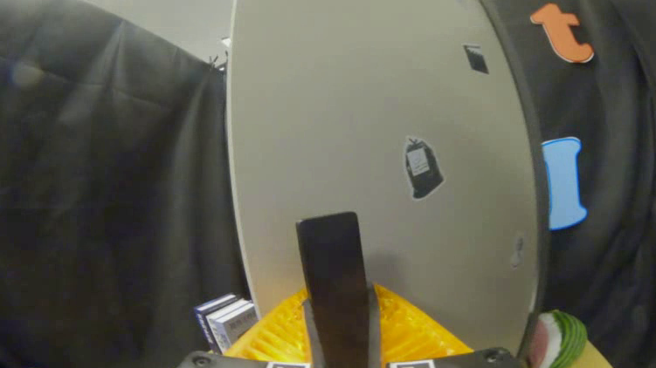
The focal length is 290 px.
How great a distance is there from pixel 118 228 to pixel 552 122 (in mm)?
1278

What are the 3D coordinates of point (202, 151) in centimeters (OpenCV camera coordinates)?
(-46.1, -13.1, 96.9)

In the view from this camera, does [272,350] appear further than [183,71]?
No

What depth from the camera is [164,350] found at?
2.088 ft

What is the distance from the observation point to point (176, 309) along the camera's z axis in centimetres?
74.5

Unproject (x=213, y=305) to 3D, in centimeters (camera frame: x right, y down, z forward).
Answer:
(-31.1, 37.5, 66.0)

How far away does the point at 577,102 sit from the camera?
57.3cm

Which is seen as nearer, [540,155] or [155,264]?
[540,155]

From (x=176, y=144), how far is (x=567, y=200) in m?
1.246

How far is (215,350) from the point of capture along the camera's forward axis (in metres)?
0.635

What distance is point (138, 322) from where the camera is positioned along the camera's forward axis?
609 millimetres

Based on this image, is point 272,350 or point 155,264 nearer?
point 272,350

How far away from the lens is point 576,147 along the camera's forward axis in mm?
596

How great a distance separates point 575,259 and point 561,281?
0.095 metres

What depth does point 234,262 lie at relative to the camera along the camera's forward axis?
1023mm

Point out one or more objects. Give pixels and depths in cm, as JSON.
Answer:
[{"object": "watermelon-slice toy", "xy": [556, 343], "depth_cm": 39.3}]

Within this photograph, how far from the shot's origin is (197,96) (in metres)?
0.947

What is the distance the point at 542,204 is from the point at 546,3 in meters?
0.887
